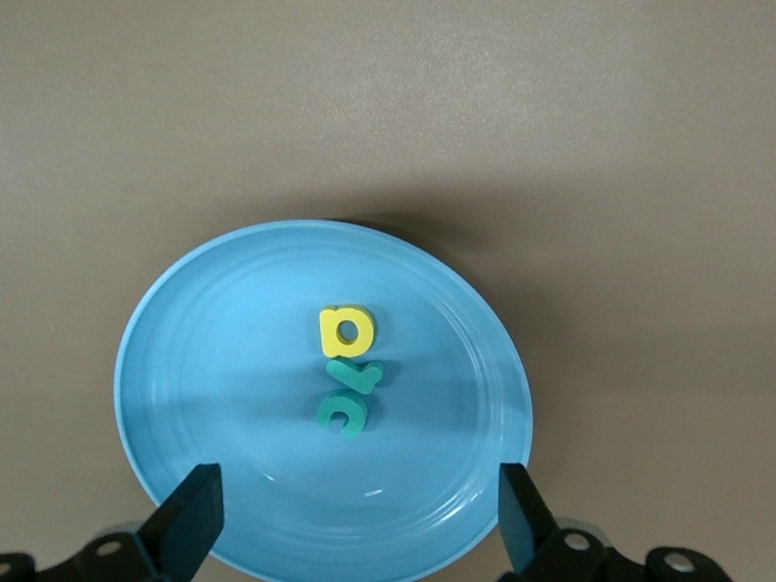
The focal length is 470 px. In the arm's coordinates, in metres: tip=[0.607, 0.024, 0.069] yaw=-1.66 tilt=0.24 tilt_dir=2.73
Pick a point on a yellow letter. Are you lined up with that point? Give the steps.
Yellow letter: at (335, 344)
Spot straight below the gripper: (380, 383)
Offset right in the image ≈ -0.021 m
Offset up in the image ≈ 0.020 m
Image right, in the arm's axes = (cos(yaw), sin(yaw)) = (cos(-1.66), sin(-1.66)) = (-0.089, -0.996)
Image up, in the arm's axes = (-sin(yaw), cos(yaw)) = (0.996, -0.089)
Move = offset right × image right + offset up × image up = -0.021 × (-0.089, -0.996) + 0.020 × (0.996, -0.089) = (0.022, 0.019) m
Target = tip + move = (0.607, 0.024) + (0.022, 0.019) = (0.629, 0.043) m
Distance to move = √(0.022² + 0.019²) = 0.029 m
Lined up (within 0.02 m)? 0.029 ≥ 0.02, so no
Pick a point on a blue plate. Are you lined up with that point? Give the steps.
Blue plate: at (222, 381)
Spot straight below the gripper: (380, 383)
Offset right in the image ≈ -0.080 m
Offset up in the image ≈ -0.003 m
Image right, in the arm's axes = (cos(yaw), sin(yaw)) = (cos(-1.66), sin(-1.66)) = (-0.089, -0.996)
Image up, in the arm's axes = (-sin(yaw), cos(yaw)) = (0.996, -0.089)
Move = offset right × image right + offset up × image up = -0.080 × (-0.089, -0.996) + (-0.003) × (0.996, -0.089) = (0.004, 0.080) m
Target = tip + move = (0.607, 0.024) + (0.004, 0.080) = (0.611, 0.104) m
Distance to move = √(0.004² + 0.080²) = 0.080 m
Lined up (within 0.02 m)? 0.080 ≥ 0.02, so no
